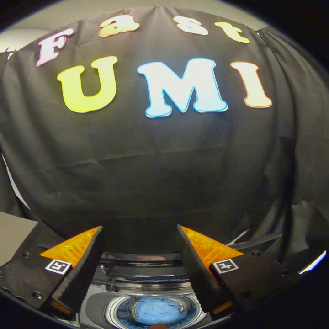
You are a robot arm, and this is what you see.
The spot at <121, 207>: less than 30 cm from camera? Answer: nope
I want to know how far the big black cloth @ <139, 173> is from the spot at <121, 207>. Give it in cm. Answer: My estimate is 24.6 cm.
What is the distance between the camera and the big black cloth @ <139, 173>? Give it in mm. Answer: Roughly 691 mm.
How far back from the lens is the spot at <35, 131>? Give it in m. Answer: Its depth is about 0.554 m.
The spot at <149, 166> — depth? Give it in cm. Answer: Maybe 68.0 cm.
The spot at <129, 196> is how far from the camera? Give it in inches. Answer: Somewhere near 28.5 in.
